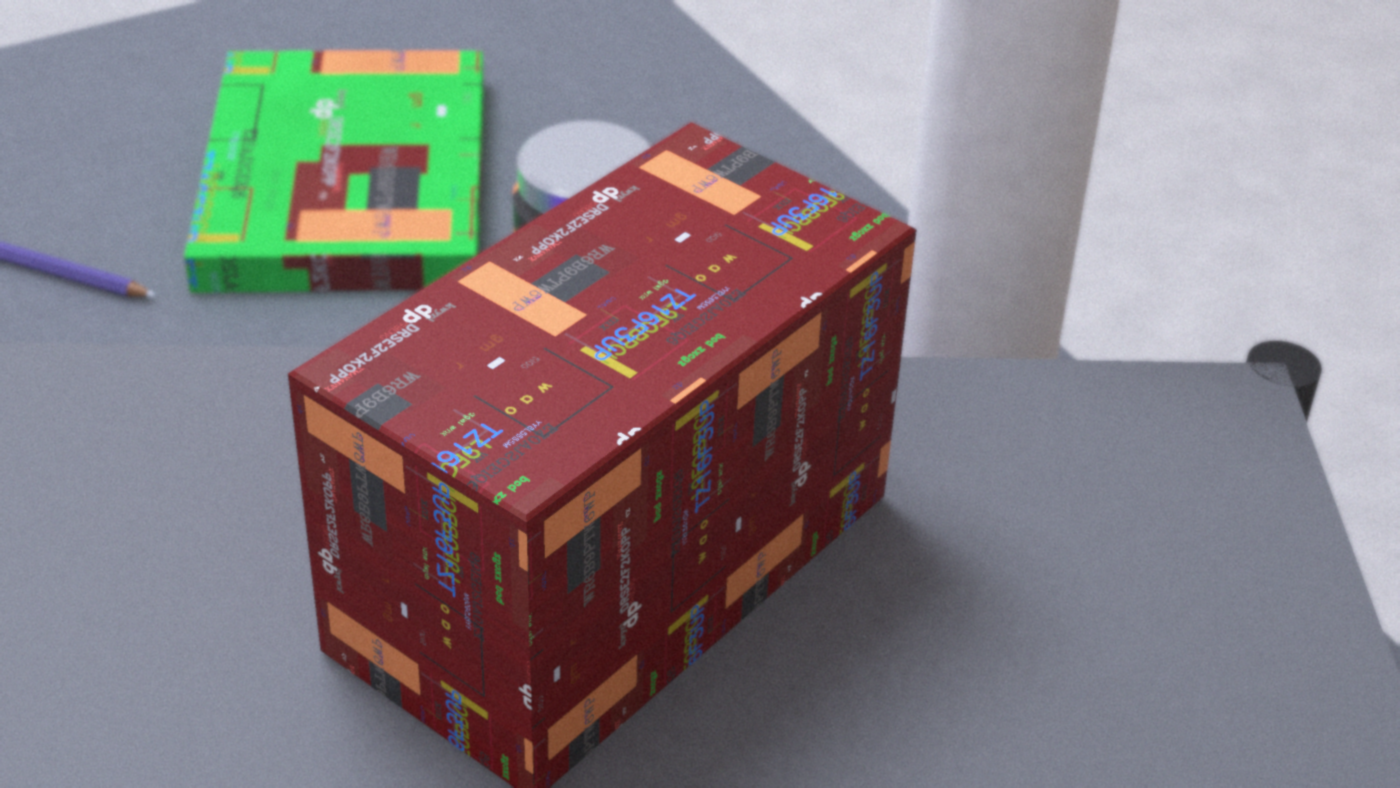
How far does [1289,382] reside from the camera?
0.530m

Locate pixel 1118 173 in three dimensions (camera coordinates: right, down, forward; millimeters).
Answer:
(464, -245, 2322)

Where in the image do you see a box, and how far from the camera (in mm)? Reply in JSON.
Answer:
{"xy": [599, 446], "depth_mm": 384}

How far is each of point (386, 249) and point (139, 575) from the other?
53.6 cm

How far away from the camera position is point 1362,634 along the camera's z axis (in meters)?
0.462

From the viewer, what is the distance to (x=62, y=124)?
1.101 m

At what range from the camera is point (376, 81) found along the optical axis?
110.2cm

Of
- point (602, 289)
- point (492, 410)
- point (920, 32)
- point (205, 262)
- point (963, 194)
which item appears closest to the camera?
point (492, 410)

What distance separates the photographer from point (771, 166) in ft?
1.498

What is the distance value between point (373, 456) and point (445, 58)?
759mm

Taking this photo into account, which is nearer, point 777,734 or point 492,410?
point 492,410

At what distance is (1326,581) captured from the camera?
18.69 inches

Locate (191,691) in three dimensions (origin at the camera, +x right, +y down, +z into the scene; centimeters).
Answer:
(-10.6, 6.2, 43.8)

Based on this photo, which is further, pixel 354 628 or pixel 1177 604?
pixel 1177 604

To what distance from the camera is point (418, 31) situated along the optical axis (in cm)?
118.7

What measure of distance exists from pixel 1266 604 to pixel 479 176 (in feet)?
2.126

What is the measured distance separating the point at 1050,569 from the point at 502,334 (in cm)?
14.5

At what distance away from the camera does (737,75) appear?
116.2 centimetres
